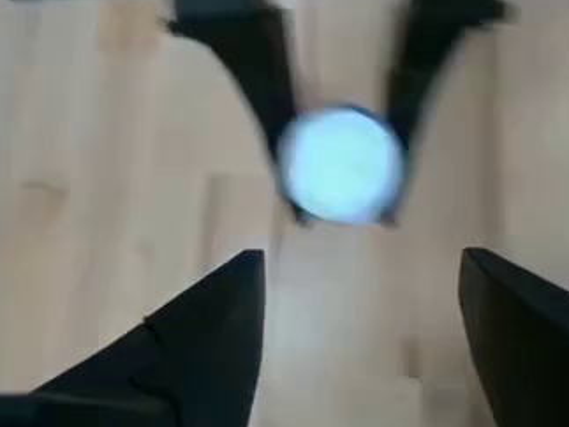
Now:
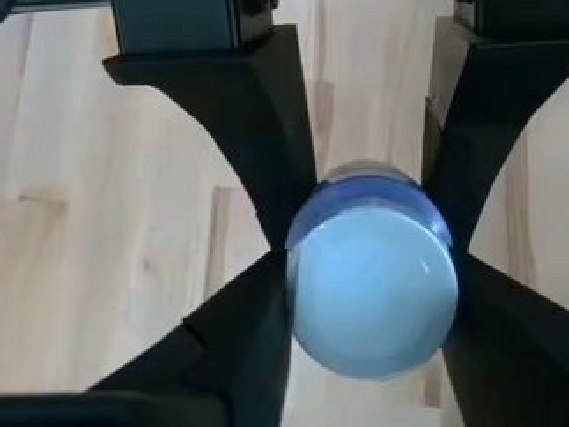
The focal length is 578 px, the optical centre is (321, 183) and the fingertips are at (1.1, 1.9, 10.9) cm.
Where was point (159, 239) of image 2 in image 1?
[154, 224]
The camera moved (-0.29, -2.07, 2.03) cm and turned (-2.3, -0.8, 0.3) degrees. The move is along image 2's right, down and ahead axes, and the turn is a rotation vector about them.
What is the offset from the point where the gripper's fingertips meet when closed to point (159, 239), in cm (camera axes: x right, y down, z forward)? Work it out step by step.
Same point in image 1: (154, 224)
Lens distortion: small
Without the rotation = (154, 224) rotated by (2.3, 0.8, -0.3) degrees = (163, 201)
Disparity in y = 201 − 239 = -38 px
Pixels from centre = 201 − 183 = 18 px
Depth = (focal length × move down − pixels from centre × move ahead) ÷ disparity = (578 × (-2.07) − 18 × 2.03) ÷ (-38) = (-1196.46 − 36.54) ÷ (-38) = -1233 ÷ (-38) = 32.4 cm
Right of the camera = (x − centre x) × depth ÷ focal length = (159 − 321) × 32.4 ÷ 578 = -9.1 cm
Down from the camera = (y − centre y) × depth ÷ focal length = (239 − 183) × 32.4 ÷ 578 = 3.1 cm
Offset = (right, down, depth) − fingertips = (-9.1, 3.1, 32.4) − (1.1, 1.9, 10.9) = (-10.2, 1.2, 21.5) cm
Between the fingers? no
